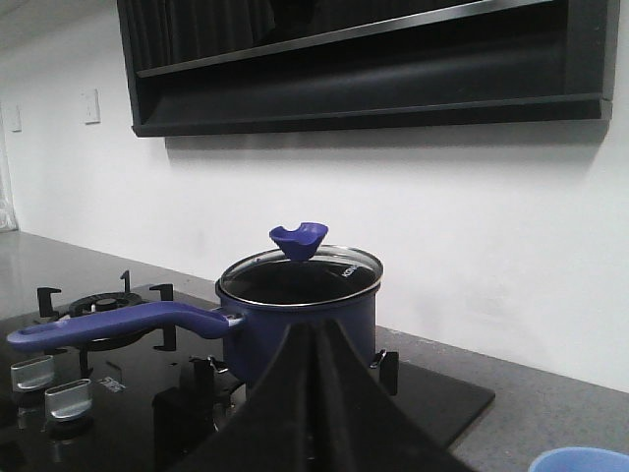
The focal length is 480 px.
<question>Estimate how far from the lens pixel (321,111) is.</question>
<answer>About 722 millimetres.</answer>
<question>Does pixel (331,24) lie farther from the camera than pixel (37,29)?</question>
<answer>No.</answer>
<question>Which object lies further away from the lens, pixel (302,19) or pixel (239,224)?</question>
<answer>Pixel (239,224).</answer>
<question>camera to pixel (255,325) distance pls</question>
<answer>About 430 millimetres.</answer>
